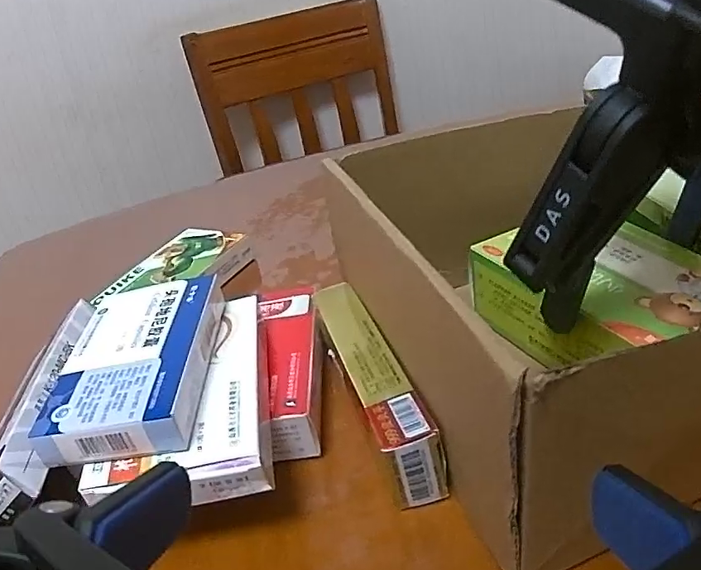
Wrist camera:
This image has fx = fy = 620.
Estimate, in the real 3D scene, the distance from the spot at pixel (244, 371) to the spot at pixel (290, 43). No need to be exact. 953 millimetres
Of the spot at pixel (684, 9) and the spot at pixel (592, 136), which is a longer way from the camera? the spot at pixel (592, 136)
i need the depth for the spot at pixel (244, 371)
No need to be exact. 280 millimetres
